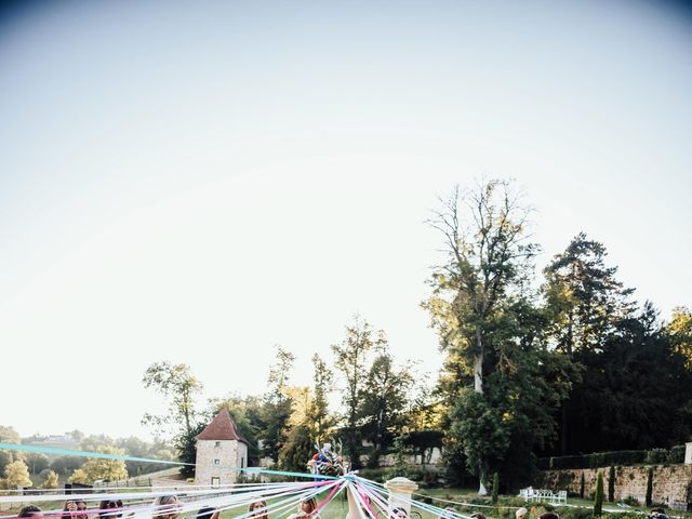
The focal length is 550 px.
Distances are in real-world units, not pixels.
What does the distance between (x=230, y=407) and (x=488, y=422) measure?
98.1 feet

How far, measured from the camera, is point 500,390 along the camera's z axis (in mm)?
27359

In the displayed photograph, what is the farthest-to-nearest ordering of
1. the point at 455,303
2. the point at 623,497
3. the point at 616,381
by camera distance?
the point at 616,381 → the point at 455,303 → the point at 623,497

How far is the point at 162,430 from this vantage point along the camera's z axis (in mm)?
47188

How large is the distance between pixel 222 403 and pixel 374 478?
22.3 metres

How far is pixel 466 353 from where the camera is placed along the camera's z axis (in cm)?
2850

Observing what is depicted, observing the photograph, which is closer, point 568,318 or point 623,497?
point 623,497

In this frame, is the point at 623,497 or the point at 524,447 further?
the point at 524,447

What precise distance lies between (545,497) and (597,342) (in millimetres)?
18133

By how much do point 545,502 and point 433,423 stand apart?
1283 centimetres

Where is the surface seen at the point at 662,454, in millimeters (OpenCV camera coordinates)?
(13533, 8351, 23359)

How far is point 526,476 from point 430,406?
10641mm

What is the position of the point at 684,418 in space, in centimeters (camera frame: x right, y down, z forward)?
(2101, 989, 3384)

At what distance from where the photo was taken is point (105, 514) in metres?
5.83

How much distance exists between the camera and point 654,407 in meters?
33.8

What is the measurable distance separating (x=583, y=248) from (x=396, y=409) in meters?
18.5

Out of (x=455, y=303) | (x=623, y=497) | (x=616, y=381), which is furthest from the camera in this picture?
(x=616, y=381)

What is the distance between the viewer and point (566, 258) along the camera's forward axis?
40.9 metres

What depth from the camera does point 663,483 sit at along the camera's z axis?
21938mm

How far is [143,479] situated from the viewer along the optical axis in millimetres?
47188

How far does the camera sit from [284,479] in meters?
36.7

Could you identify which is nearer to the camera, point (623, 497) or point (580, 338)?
point (623, 497)

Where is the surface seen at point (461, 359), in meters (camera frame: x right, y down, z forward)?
(6.04, 5.25, 28.66)
